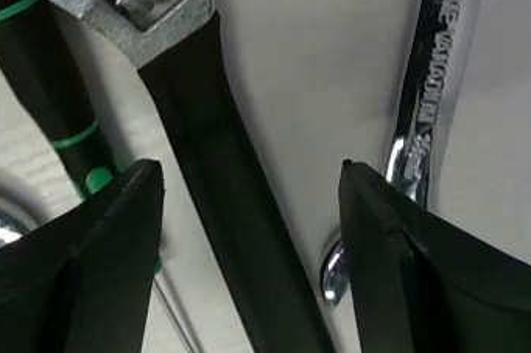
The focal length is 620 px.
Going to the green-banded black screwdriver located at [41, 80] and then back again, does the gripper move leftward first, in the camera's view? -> yes
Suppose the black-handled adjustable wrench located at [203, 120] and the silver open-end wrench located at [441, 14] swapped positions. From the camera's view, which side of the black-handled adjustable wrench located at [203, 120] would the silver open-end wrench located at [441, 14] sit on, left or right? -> left
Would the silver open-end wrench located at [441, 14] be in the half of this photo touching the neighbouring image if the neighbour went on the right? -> yes
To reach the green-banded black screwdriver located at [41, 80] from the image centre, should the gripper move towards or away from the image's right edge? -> away from
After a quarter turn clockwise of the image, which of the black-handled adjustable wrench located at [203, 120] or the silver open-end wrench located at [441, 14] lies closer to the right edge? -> the silver open-end wrench
